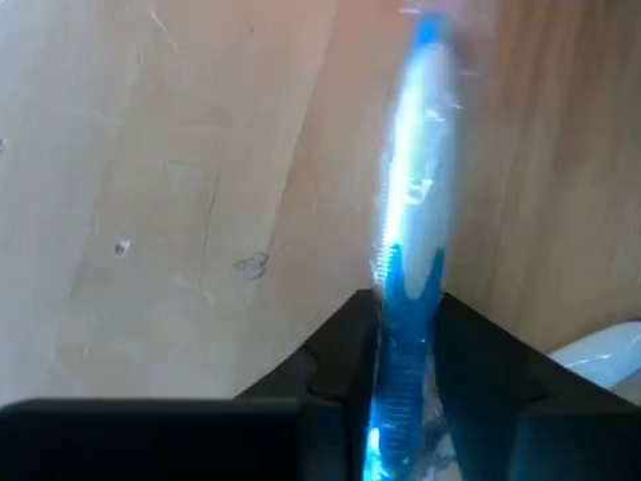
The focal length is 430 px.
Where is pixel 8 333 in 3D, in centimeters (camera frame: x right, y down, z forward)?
(-7.2, 2.2, 10.7)

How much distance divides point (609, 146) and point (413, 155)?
5.2 centimetres

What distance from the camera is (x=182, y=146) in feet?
0.35

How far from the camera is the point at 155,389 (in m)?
0.10

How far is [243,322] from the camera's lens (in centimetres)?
10.4

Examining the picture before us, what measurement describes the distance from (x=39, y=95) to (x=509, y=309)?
0.12m

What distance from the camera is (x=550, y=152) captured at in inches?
3.95

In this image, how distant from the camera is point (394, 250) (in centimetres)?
9.1

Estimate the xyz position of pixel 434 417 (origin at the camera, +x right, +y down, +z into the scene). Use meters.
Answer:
(0.025, 0.038, 0.091)

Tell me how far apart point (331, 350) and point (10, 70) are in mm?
101

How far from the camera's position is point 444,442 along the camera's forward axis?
0.303 ft

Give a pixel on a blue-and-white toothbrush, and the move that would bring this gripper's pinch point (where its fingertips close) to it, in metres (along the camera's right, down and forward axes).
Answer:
(415, 159), offset (0.000, -0.037, -0.016)

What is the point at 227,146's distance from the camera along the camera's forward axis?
0.10 metres

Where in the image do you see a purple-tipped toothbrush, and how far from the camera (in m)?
[628,340], 0.094 m

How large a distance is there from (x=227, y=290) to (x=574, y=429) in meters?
0.08

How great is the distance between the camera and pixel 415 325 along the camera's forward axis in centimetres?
8.8
